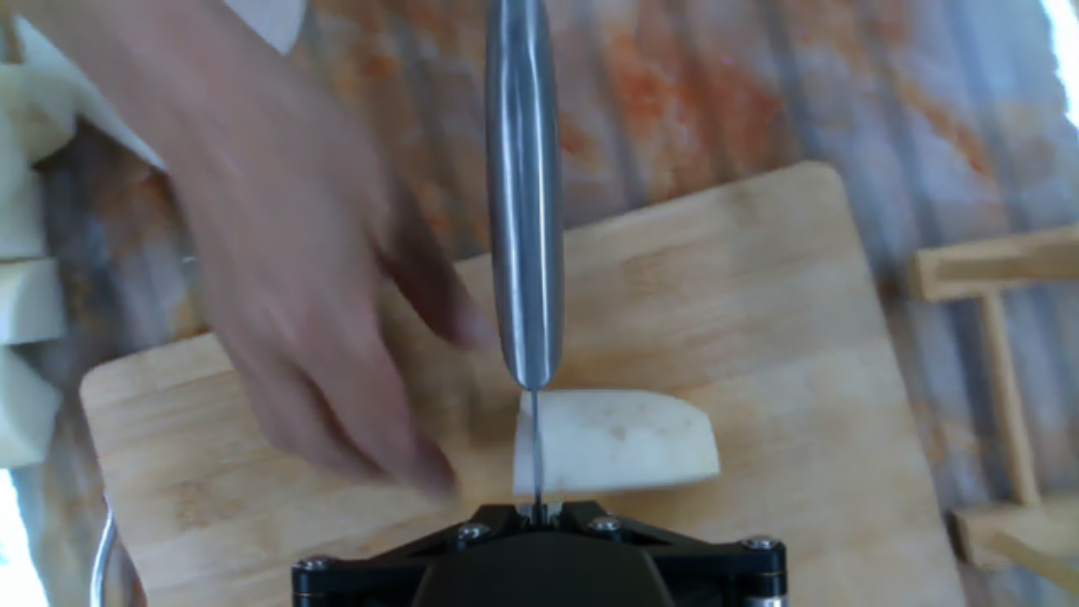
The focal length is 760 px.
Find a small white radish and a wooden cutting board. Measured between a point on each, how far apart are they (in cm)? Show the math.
Small white radish: at (31, 295), depth ≈ 32.5 cm
Wooden cutting board: at (725, 317), depth ≈ 32.6 cm
Gap across the image ≈ 29.7 cm
Depth gap = 32.6 - 32.5 = 0.1 cm
Straight-line distance = sqrt(gap across the image^2 + depth gap^2) = sqrt(29.7^2 + 0.1^2) = 29.7 cm
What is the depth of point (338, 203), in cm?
23.5
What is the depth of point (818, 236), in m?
0.33
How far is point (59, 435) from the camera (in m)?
0.34
